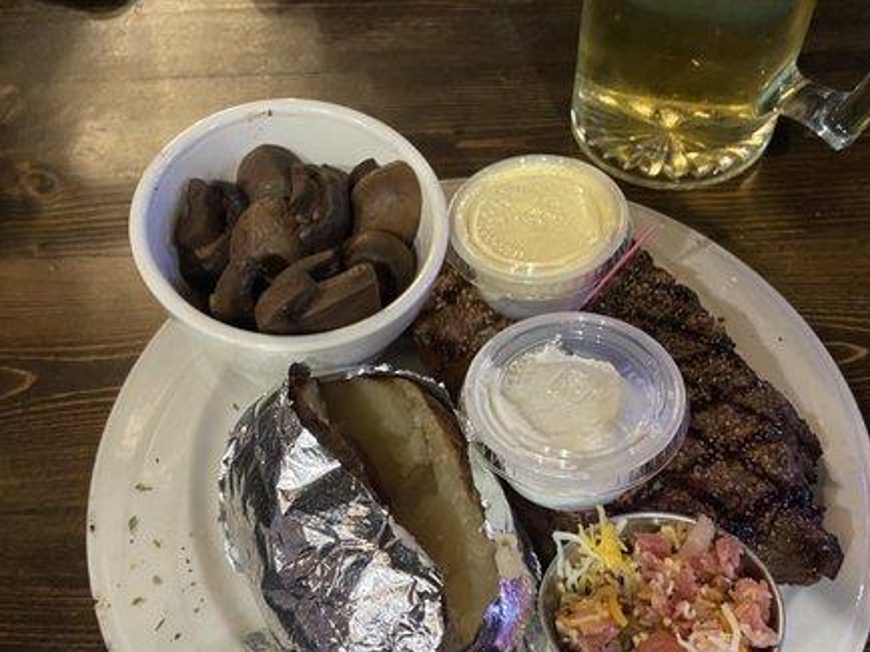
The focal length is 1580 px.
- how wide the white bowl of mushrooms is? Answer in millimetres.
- 109 mm
